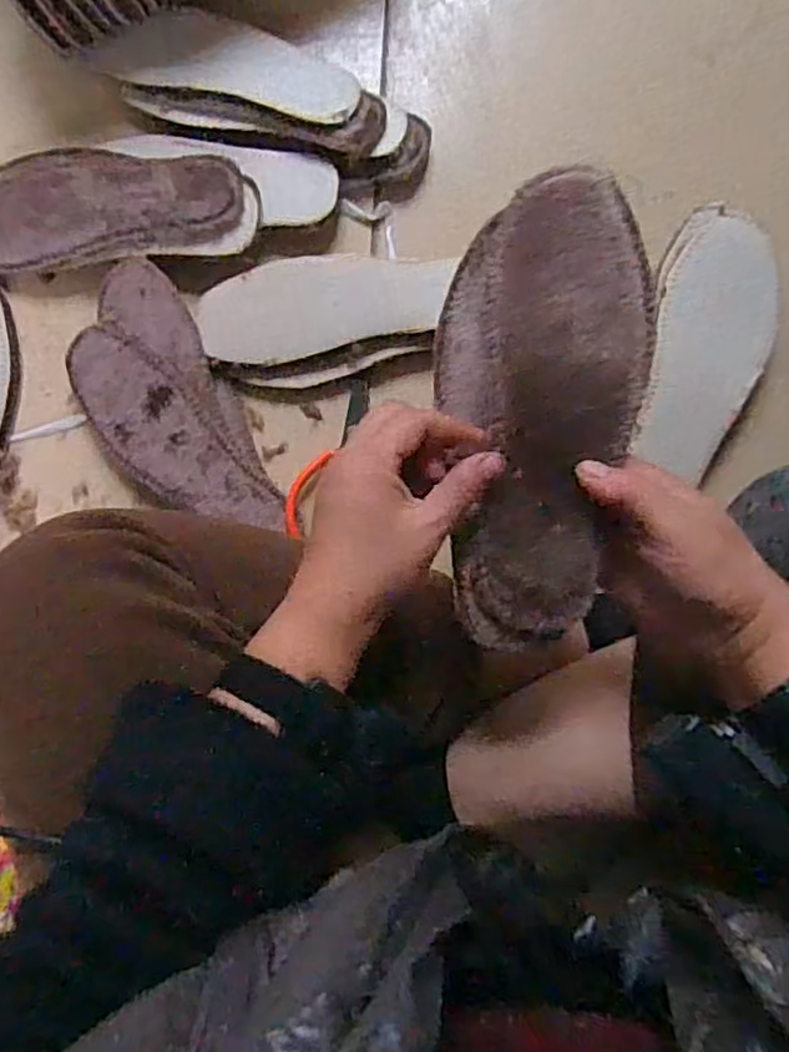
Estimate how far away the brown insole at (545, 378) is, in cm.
39.6
